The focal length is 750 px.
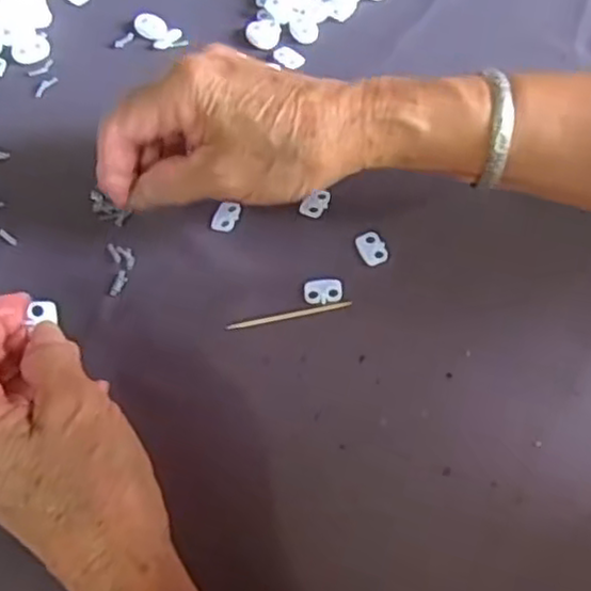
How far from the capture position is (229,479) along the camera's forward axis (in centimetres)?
32.8

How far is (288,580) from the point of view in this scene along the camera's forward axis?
30.2 centimetres

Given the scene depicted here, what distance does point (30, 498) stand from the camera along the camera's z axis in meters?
0.271

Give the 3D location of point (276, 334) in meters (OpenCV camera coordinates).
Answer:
(-0.009, 0.019, 0.367)

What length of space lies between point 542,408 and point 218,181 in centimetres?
17.8

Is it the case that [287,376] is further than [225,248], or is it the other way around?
[225,248]

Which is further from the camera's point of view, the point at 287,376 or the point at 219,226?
the point at 219,226

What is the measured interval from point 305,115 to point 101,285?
0.144m

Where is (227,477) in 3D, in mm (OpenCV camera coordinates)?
(-29, 79, 329)

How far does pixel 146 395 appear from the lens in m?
0.358

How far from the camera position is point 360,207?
0.391m

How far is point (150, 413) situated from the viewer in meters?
0.352

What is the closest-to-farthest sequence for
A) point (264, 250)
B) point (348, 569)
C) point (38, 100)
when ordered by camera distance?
point (348, 569) → point (264, 250) → point (38, 100)

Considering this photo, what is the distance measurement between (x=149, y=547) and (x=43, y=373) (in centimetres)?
8.1

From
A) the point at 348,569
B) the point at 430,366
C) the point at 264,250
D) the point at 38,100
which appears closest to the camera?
the point at 348,569

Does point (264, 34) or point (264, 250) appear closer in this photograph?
point (264, 250)

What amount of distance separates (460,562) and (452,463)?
0.043m

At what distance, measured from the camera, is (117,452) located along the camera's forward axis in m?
0.280

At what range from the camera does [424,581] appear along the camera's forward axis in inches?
11.71

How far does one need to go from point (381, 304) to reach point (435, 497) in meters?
0.098

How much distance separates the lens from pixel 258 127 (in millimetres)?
321

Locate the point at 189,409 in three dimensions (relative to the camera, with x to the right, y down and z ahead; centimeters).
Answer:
(-4.9, 5.3, 35.1)

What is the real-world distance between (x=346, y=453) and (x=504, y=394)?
77mm
